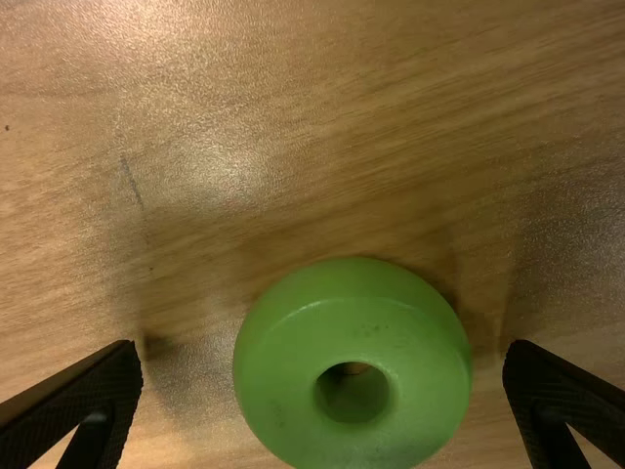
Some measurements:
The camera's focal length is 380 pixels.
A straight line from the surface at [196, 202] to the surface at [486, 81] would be 6.7cm long.
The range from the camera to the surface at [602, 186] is 8.4cm.
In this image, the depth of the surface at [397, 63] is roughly 7.7cm.
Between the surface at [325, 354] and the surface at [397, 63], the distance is 6.0cm.
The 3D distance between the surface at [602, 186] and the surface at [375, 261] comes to 5.3cm.
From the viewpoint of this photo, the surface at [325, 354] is 7.6cm away.
